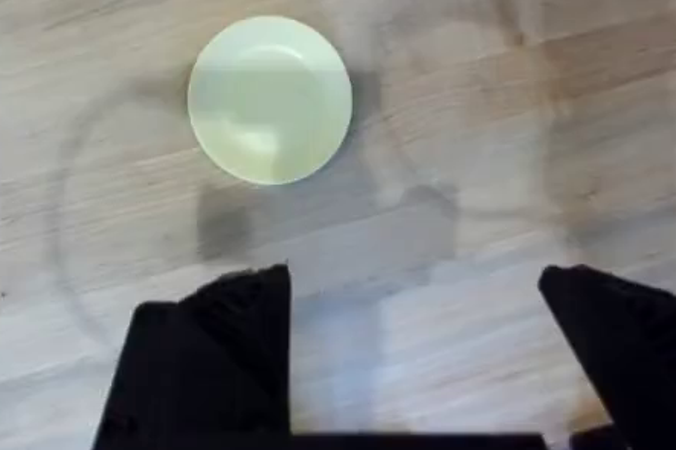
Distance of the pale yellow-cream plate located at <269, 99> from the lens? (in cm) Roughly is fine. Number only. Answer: 39
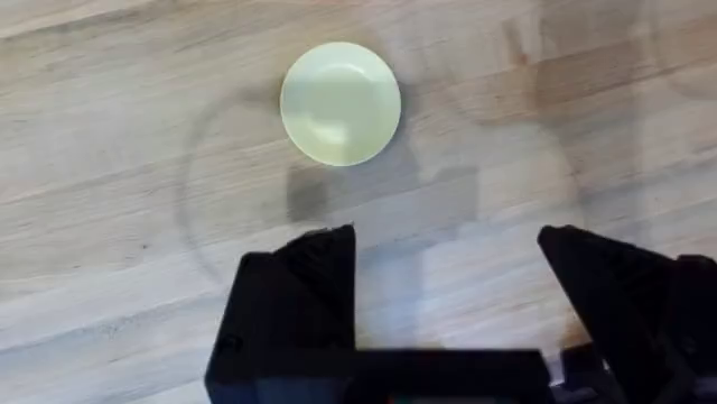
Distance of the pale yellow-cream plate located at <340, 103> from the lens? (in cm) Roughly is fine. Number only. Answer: 39
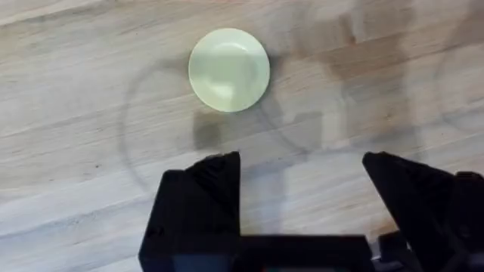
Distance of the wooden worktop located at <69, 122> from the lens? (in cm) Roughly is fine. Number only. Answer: 39
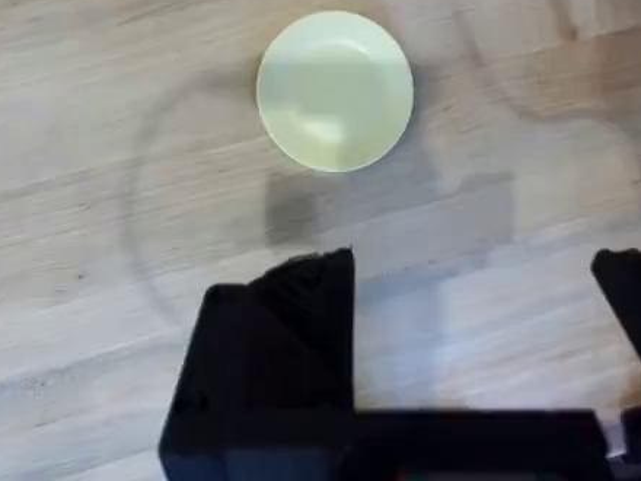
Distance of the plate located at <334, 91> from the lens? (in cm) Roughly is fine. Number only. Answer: 39
